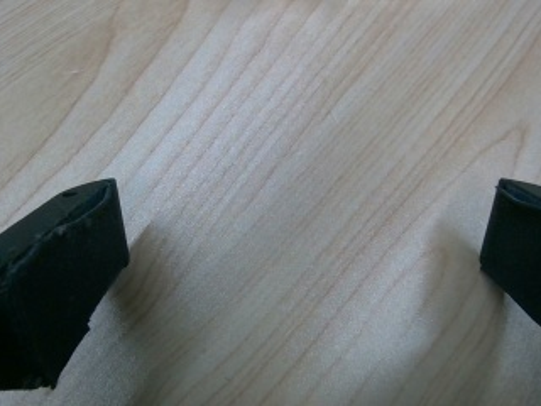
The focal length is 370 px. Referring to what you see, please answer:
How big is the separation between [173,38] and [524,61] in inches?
4.64

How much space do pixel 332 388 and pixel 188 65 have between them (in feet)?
0.338

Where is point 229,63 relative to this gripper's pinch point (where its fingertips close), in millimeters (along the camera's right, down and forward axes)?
(-25, -48, 8)

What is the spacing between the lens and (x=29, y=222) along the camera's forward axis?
0.067 m

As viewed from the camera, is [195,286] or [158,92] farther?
[158,92]

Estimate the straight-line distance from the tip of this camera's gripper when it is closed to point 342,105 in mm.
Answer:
34

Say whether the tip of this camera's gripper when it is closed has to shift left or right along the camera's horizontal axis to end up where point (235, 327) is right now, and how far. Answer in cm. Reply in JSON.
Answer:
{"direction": "left", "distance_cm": 2.0}

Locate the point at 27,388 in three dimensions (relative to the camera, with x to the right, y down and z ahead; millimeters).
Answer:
(-39, 30, 59)

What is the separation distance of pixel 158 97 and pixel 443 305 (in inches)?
3.97

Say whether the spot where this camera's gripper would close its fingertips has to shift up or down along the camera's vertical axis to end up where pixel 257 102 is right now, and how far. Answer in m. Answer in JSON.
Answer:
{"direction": "up", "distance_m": 0.033}

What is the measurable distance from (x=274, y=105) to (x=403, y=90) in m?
0.041

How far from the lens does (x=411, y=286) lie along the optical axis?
0.304 feet

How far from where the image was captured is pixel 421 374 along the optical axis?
85mm

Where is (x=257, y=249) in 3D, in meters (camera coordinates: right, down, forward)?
(-0.003, 0.012, 0.097)

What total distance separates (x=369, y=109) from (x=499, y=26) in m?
0.061

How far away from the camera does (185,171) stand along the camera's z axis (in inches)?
4.15

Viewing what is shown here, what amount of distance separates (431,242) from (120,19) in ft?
0.409

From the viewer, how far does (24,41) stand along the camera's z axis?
125 millimetres

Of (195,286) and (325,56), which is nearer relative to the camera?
(195,286)

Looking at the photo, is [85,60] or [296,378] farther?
[85,60]

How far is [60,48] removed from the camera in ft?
0.404

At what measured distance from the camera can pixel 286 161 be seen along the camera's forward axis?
106 millimetres

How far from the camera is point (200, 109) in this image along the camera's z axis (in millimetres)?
113

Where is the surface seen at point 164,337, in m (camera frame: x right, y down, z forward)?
(-0.026, 0.032, 0.089)

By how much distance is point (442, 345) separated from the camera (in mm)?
87
